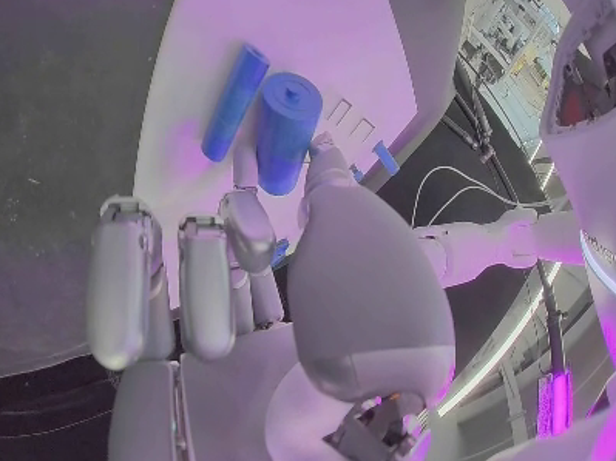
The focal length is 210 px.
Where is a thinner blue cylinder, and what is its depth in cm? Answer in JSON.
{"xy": [232, 102], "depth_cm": 8.7}
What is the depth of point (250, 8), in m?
0.073
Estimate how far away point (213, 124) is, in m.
0.094
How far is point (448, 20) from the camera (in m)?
0.170
